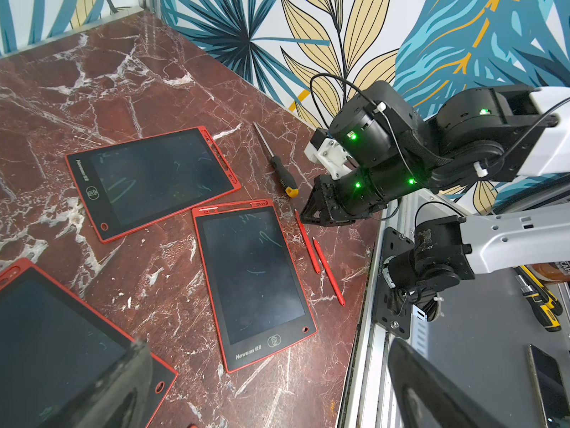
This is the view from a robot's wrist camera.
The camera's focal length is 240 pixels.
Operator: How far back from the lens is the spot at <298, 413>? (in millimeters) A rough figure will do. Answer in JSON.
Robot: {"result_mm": 313}
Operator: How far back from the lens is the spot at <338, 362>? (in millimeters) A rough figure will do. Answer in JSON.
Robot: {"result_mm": 365}
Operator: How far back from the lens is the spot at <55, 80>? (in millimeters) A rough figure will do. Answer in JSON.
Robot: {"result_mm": 374}
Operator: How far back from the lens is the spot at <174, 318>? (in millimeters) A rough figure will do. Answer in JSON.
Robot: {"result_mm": 299}
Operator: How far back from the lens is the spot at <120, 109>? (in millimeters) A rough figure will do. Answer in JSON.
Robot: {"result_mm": 399}
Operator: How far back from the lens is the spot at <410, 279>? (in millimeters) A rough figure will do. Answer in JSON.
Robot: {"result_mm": 422}
